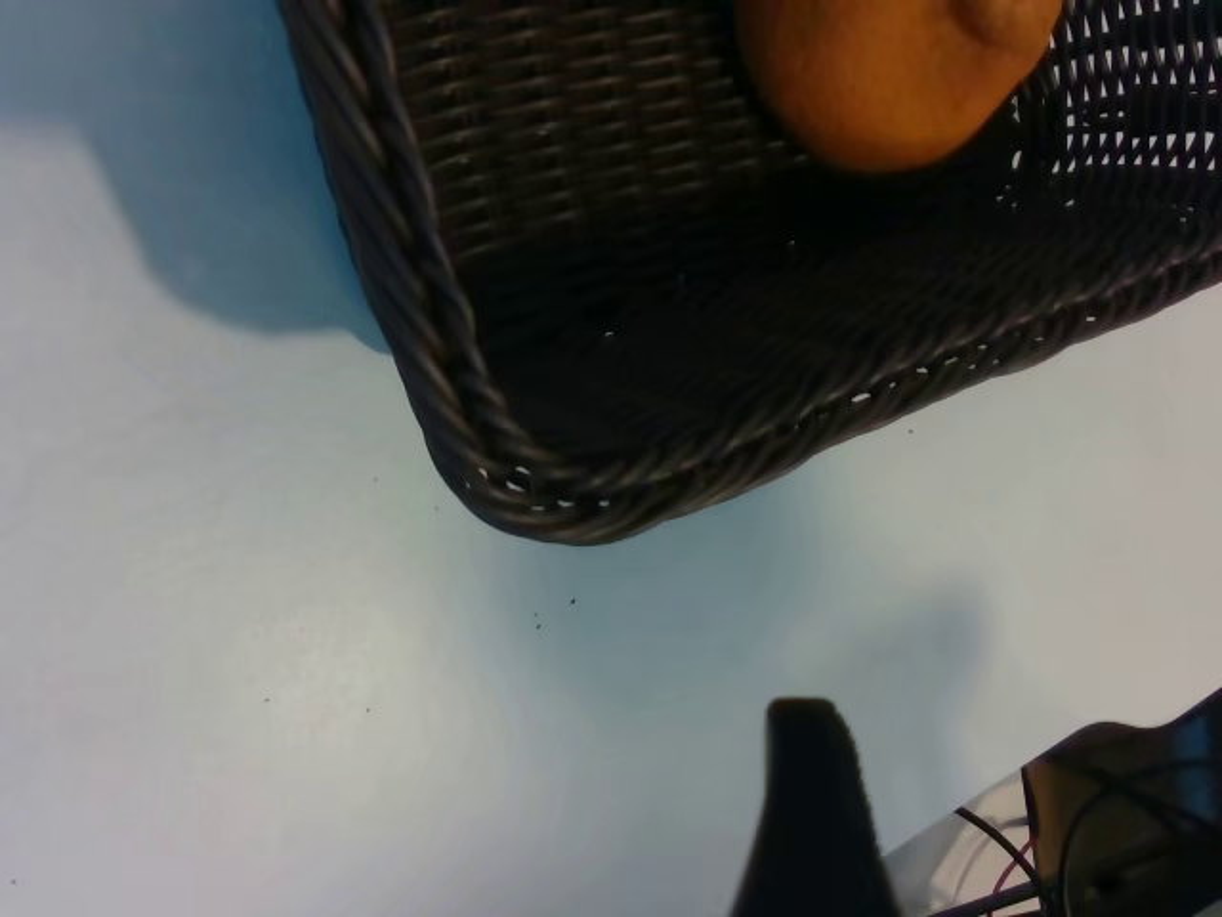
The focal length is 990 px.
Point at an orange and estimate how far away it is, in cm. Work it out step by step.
Location: (881, 88)
Edges: (757, 86), (1016, 86)
Size in pixels = 1016 - 757 = 259 px
Actual size ≈ 5.9 cm
Distance = focal length · actual size / size in pixels = 990 · 5.9 / 259 = 22.6 cm
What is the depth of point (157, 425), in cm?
19.7
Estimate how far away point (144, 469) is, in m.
0.197
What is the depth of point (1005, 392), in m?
0.306
